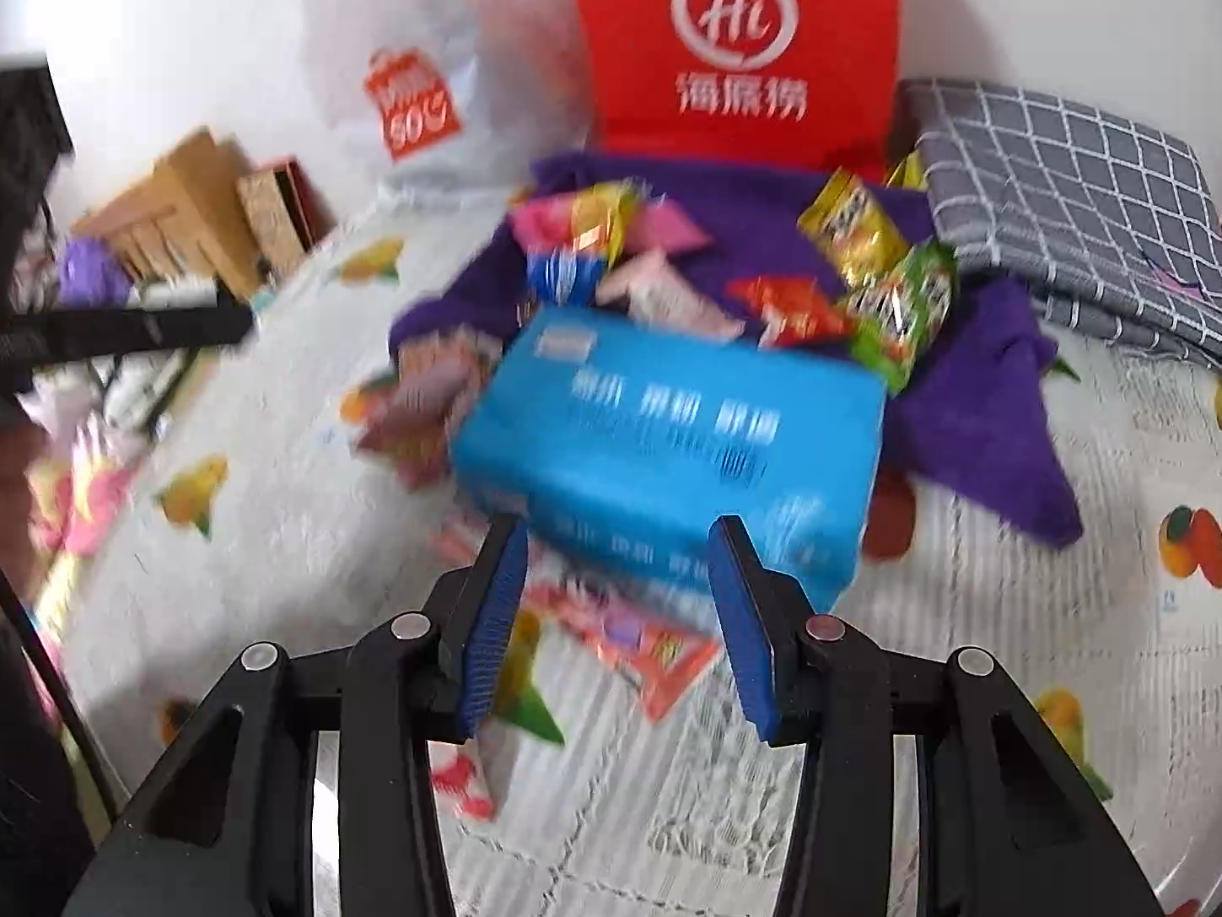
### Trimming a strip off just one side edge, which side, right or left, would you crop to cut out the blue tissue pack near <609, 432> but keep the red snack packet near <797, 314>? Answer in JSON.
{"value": "left"}

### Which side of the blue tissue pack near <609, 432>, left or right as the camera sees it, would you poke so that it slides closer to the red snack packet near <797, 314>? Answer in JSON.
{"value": "left"}

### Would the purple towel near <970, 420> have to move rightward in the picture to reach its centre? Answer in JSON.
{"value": "no"}

